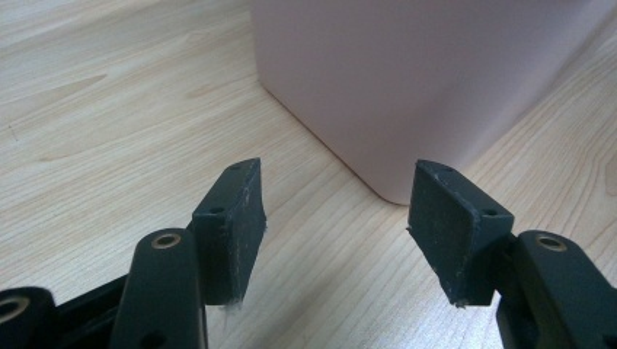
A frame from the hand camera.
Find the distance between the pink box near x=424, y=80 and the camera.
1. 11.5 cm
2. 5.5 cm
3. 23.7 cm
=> 1. 11.5 cm
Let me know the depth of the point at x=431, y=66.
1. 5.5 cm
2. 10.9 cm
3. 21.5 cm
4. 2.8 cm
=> 2. 10.9 cm
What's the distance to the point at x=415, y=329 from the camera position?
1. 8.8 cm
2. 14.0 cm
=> 2. 14.0 cm
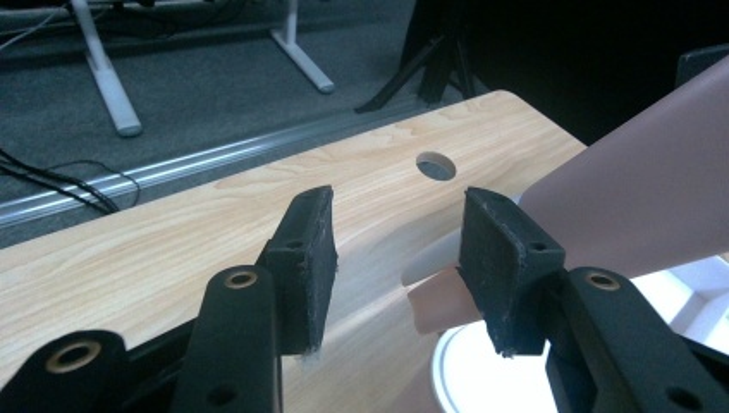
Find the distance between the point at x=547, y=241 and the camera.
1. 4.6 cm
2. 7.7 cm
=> 2. 7.7 cm
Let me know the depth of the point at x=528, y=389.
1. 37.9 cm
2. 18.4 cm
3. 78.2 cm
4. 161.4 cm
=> 2. 18.4 cm
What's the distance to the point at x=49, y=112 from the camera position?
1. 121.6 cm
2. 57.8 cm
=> 1. 121.6 cm
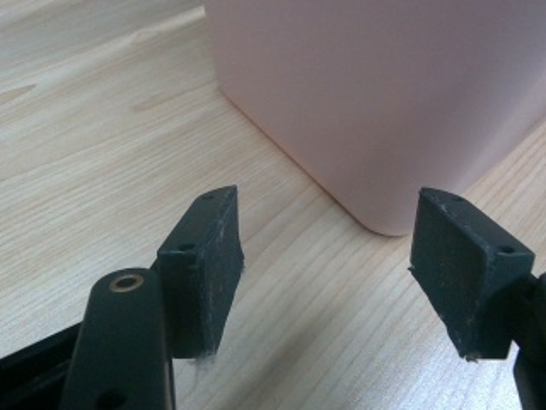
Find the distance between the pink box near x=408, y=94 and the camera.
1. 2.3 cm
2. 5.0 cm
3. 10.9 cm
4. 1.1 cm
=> 3. 10.9 cm
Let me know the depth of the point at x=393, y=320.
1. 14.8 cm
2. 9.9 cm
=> 1. 14.8 cm
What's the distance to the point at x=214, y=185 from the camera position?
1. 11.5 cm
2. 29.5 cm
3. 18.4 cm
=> 3. 18.4 cm
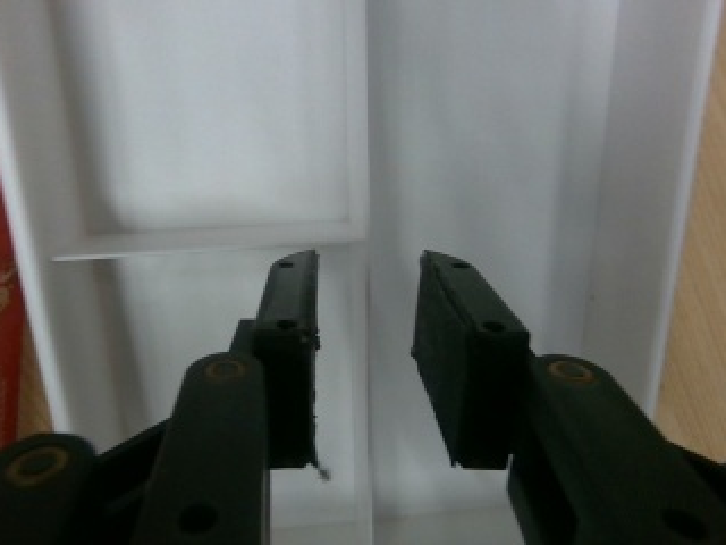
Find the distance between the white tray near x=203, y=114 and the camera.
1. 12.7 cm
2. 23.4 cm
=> 1. 12.7 cm
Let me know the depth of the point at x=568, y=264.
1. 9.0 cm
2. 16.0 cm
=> 2. 16.0 cm
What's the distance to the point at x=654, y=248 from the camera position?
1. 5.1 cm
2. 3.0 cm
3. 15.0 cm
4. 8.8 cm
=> 3. 15.0 cm
